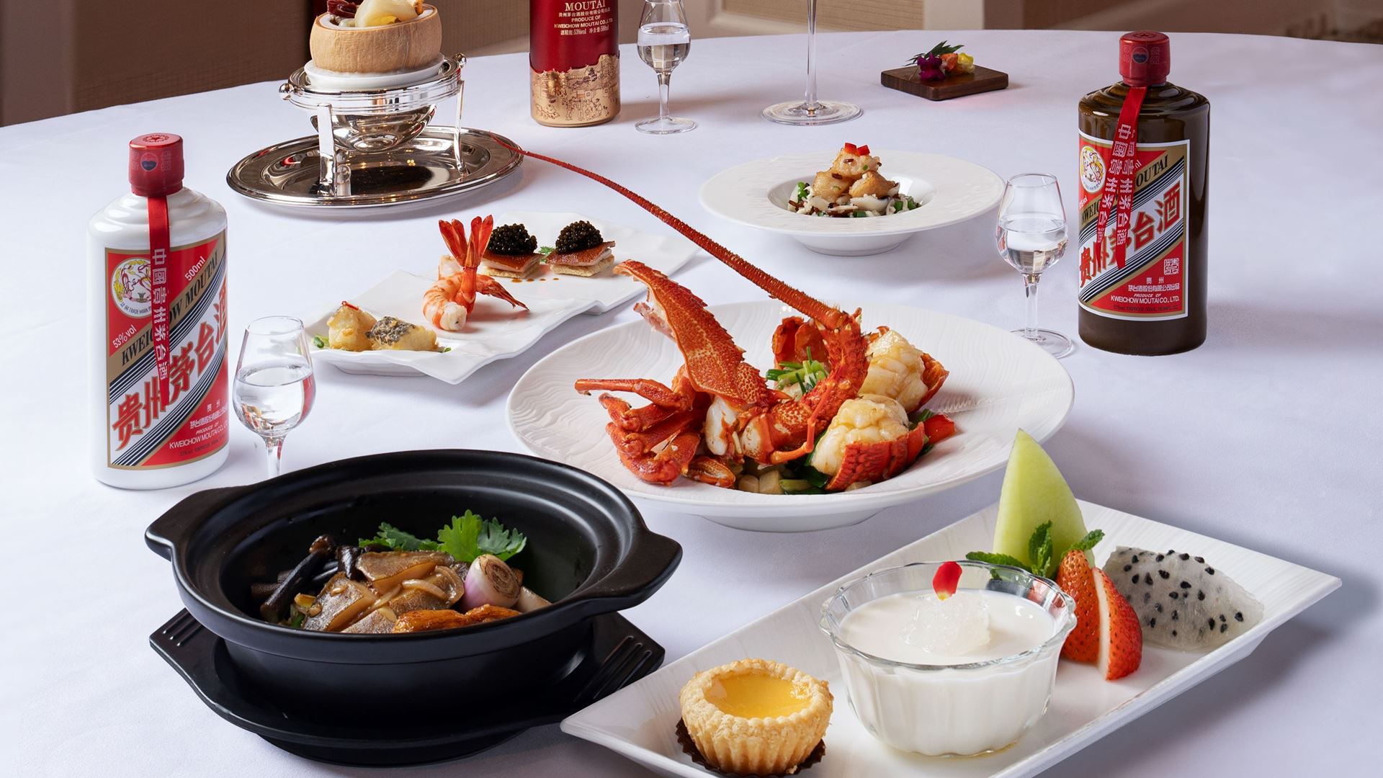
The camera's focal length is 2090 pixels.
<question>To pick up the white moutai bottle at 156,327, how wide is it across (centimetres)?</question>
<answer>7.5cm</answer>
<question>From this vantage point, how far off is the white ceramic dish at 1037,746 (centimetres)?</question>
<answer>90.8cm</answer>
<question>Determine the length of the silver tray. (Unit: centimetres)</question>
<answer>25.1cm</answer>
<question>How far off is the black clay pot at 411,500 from the white rippled bowl at 968,396 (centimetres)?</question>
<answer>35.1cm</answer>
<question>Along the viewing direction, how far away is the silver tray (centimetres)?</question>
<answer>178.2cm</answer>
<question>Can you tell how far the white rippled bowl at 968,396 is from the camera (centimetres)?</question>
<answer>119.9cm</answer>
<question>Between the black clay pot and the white moutai bottle at 156,327, which object is physically bigger?</question>
<answer>the black clay pot</answer>
<question>How far back from the lens is the black clay pot (centimetres)?</question>
<answer>101.5cm</answer>
